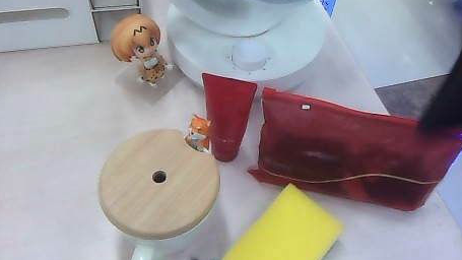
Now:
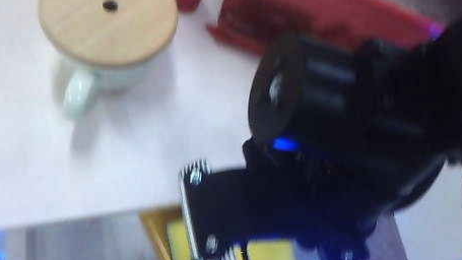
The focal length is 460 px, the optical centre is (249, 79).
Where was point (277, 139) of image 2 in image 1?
moved
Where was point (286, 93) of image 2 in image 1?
moved
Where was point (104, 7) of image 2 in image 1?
[154, 180]
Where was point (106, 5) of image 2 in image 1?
[155, 177]
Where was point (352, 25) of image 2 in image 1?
[384, 146]
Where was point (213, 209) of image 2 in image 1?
moved
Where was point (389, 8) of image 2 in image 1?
[414, 124]
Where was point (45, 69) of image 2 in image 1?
[109, 243]
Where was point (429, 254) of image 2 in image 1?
out of view
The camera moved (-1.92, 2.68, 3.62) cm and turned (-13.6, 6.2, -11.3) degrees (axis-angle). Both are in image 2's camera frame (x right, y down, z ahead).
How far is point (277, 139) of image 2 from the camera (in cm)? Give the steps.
Same point in image 1: it moved, so can't triangulate
Depth ≈ 22.1 cm
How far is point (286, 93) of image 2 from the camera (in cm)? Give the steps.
Same point in image 1: it moved, so can't triangulate
Depth ≈ 22.1 cm
